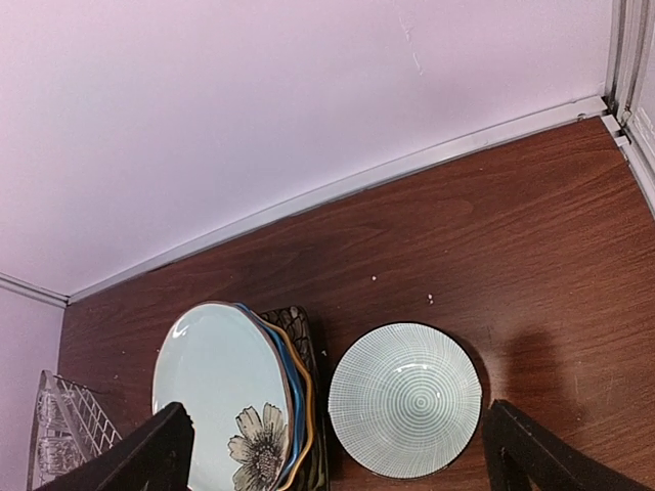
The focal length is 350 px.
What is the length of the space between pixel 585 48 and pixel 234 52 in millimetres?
317

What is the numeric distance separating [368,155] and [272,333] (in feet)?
0.699

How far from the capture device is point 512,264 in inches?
10.43

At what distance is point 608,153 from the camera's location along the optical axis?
9.68 inches

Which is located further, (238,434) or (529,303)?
(238,434)

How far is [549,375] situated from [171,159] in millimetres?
414

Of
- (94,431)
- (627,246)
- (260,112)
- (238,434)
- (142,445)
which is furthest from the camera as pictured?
(94,431)

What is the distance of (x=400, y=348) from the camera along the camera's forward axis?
239mm

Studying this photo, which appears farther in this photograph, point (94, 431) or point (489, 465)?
point (94, 431)

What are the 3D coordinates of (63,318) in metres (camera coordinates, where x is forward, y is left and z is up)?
(0.687, 0.684, -0.192)

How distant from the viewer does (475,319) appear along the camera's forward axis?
0.264 meters

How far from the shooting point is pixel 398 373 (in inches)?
9.53

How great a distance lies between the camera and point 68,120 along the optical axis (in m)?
0.268

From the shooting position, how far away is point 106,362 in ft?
1.679

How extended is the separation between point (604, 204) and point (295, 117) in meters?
0.295

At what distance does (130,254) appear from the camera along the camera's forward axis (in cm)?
53.7

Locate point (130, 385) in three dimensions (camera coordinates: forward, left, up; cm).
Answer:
(45.5, 32.0, -22.5)

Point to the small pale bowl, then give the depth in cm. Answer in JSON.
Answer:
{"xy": [406, 400], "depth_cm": 23.8}
